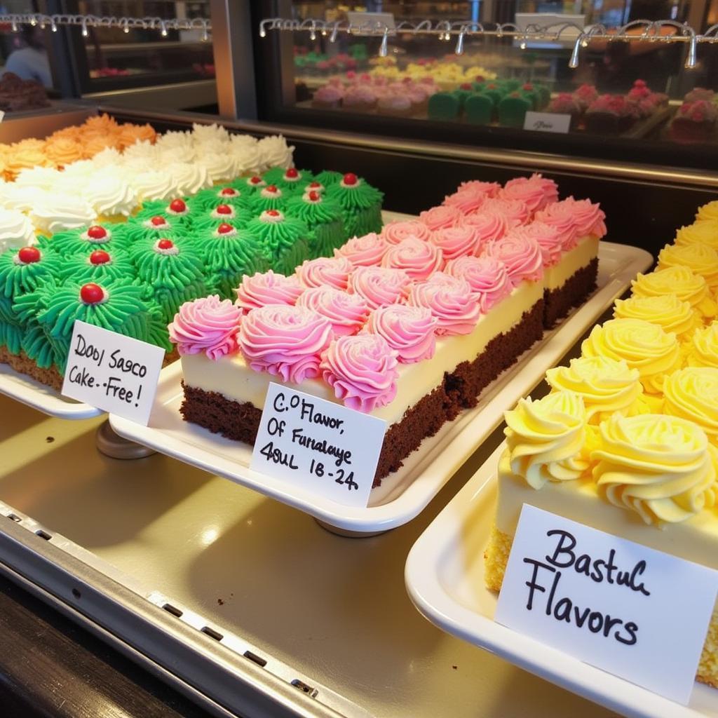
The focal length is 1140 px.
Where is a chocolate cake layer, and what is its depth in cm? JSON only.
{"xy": [412, 420], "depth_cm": 68.1}
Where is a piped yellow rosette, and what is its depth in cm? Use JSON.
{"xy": [545, 439], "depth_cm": 56.0}
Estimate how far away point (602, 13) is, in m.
0.921
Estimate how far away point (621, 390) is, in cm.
59.6
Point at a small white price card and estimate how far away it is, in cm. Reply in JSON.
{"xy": [319, 445], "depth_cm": 62.7}
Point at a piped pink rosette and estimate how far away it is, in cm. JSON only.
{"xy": [285, 341], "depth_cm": 66.3}
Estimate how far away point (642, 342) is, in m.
0.643
